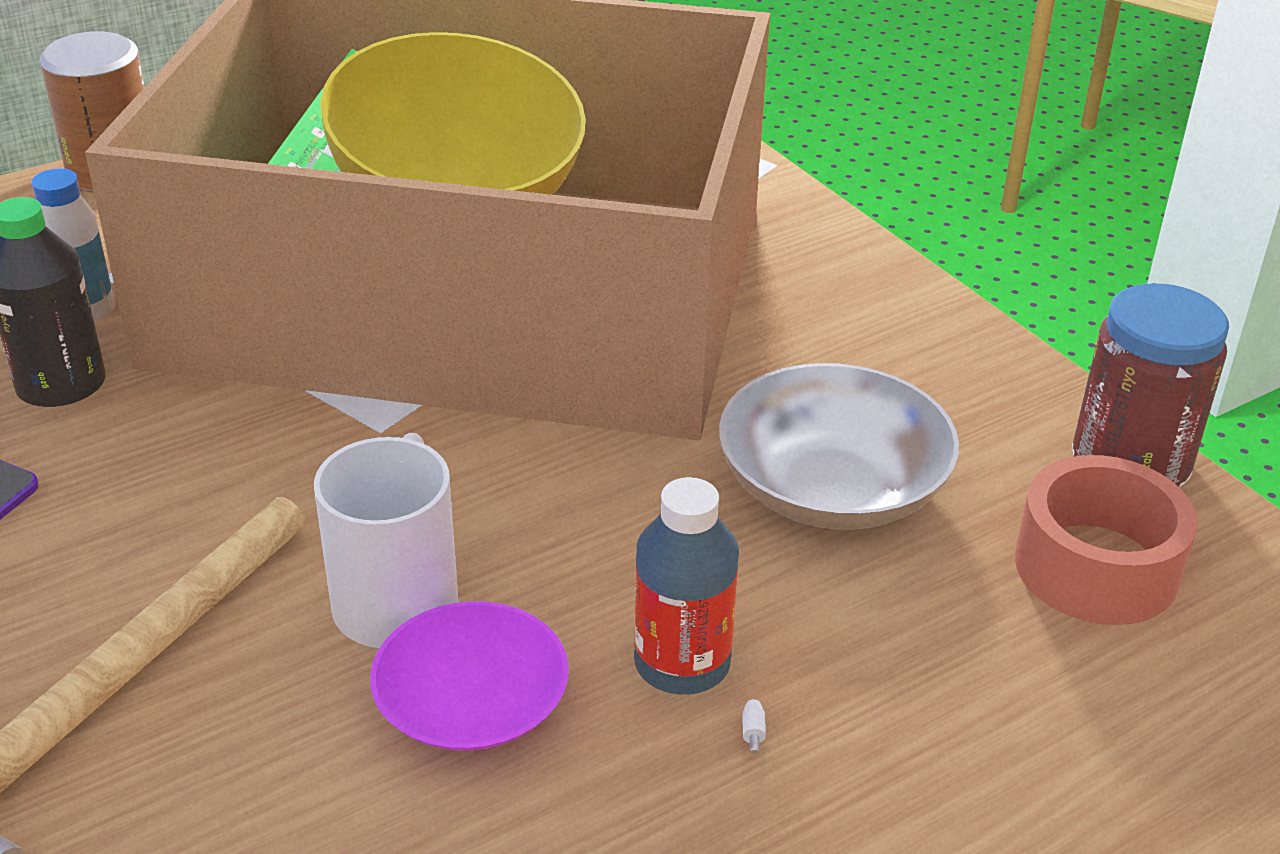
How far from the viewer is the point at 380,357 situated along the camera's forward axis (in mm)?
1090

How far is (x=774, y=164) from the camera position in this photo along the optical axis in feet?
4.51

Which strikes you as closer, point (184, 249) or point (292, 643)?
point (292, 643)

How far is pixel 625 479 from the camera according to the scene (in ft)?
3.45

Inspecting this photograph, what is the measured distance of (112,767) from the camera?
0.86 meters

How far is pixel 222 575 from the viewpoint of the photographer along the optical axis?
0.95m

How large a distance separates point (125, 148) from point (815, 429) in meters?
0.49

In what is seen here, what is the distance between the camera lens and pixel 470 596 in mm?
966

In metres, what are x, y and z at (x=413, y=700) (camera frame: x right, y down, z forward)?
(-0.124, 0.150, 0.895)

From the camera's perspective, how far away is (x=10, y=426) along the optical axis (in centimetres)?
108.4

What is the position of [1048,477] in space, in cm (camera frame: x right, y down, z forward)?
(24.7, 3.1, 98.6)

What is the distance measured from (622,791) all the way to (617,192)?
599 mm

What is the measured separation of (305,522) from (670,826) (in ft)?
1.05

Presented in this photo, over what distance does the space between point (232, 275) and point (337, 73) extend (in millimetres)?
156

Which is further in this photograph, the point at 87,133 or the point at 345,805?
the point at 87,133

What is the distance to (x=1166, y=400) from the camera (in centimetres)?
99.2

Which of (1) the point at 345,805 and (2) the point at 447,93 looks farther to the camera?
(2) the point at 447,93
